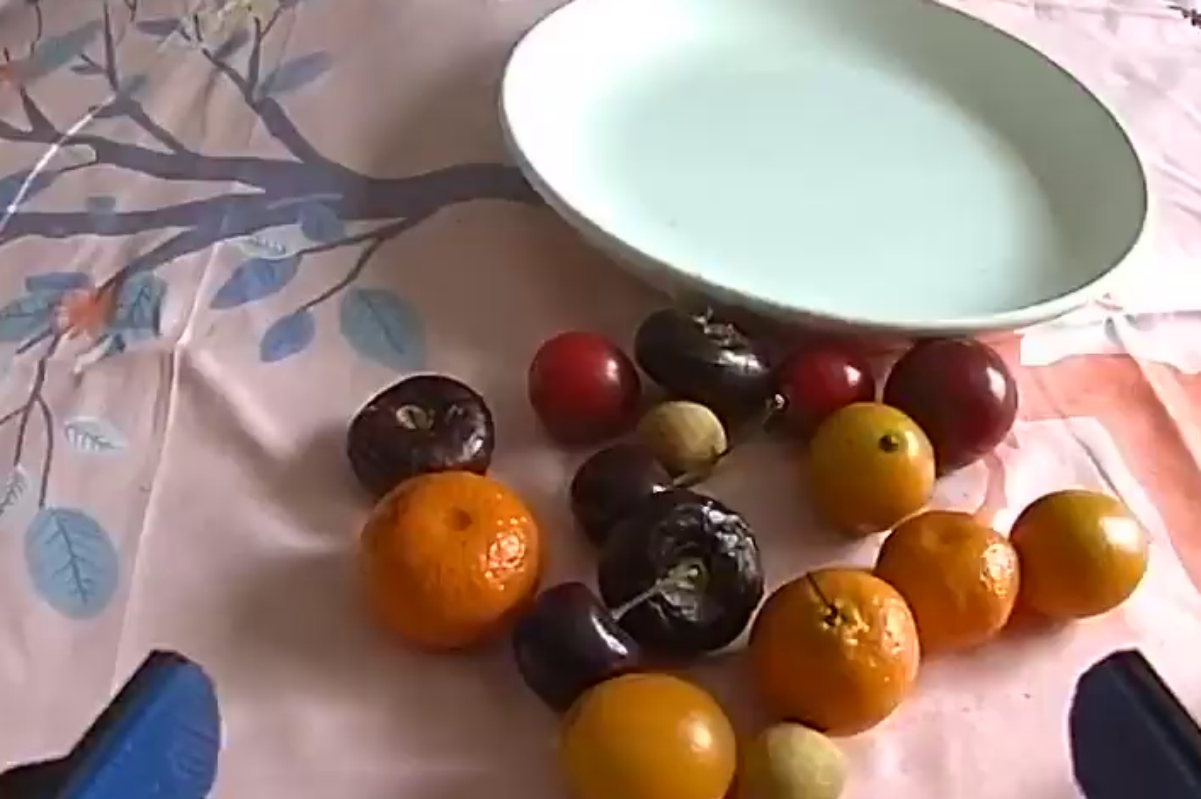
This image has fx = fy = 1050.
Question: Can the hand, opened 60 millimetres, get around the smooth orange fruit seen at 455,549? (yes/no)
Answer: yes

Question: Camera-wise, the white plate or the dark purple fruit seen at 427,425, which is closer? Answer in a sentence.
Answer: The closer one is the dark purple fruit.

Question: How far is the smooth orange fruit seen at 455,549 to the dark purple fruit seen at 427,425? Answer in a sentence.
Answer: I'd say 55 millimetres.

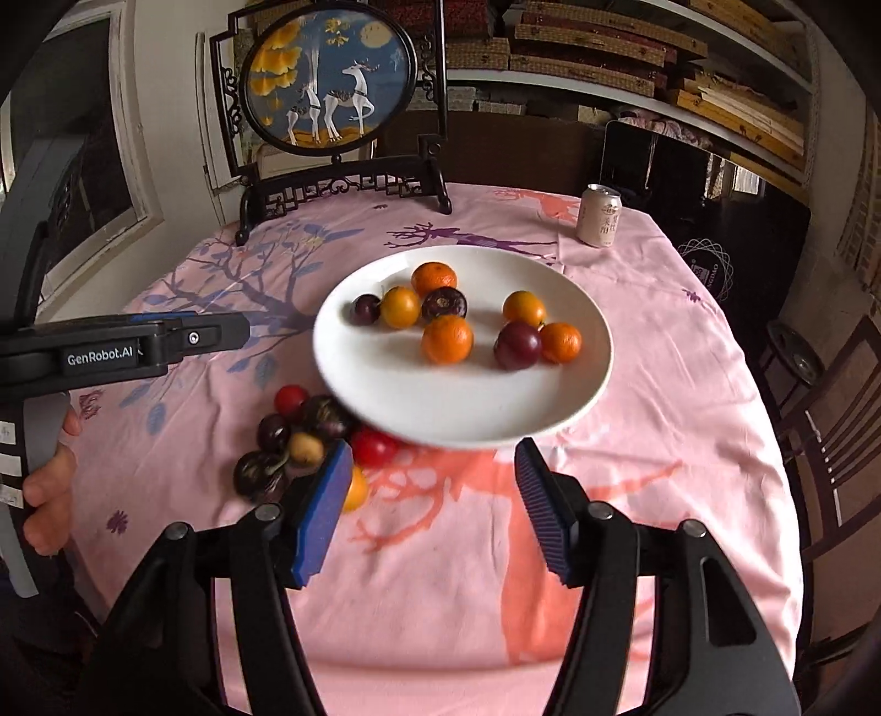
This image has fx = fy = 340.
Question: Can the hand, opened 100 millimetres, get around the orange seen at 447,339? (yes/no)
Answer: yes

Question: How far is the white plate seen at 472,403 to the orange seen at 447,339? Answer in a sentence.
Answer: I'd say 52 millimetres.

